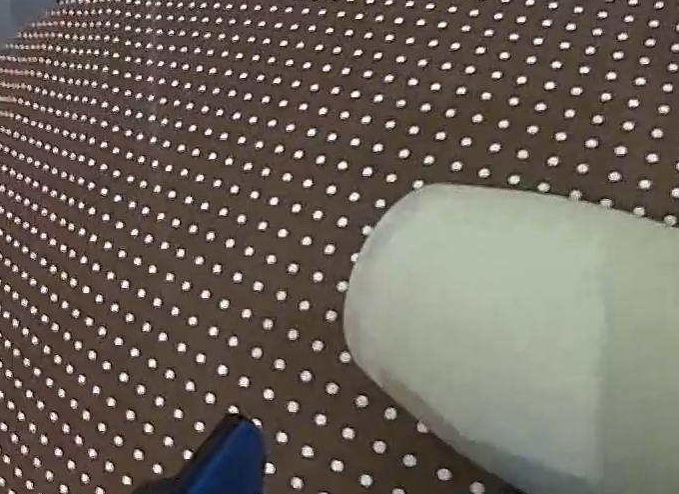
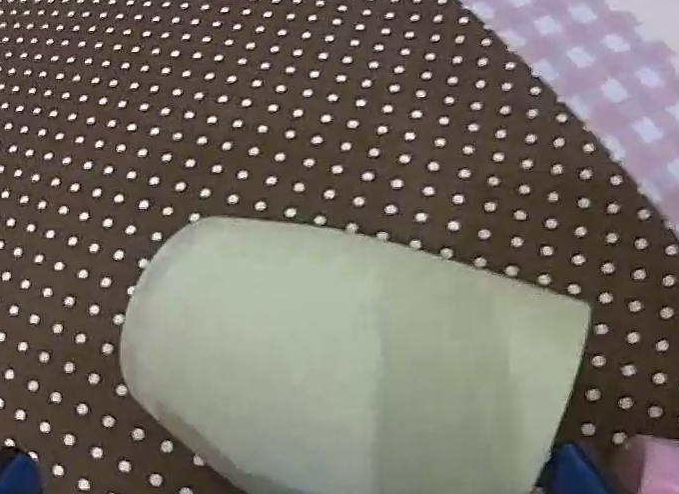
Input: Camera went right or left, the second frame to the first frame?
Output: Left.
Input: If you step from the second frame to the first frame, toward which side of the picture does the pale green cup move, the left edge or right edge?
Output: Right edge.
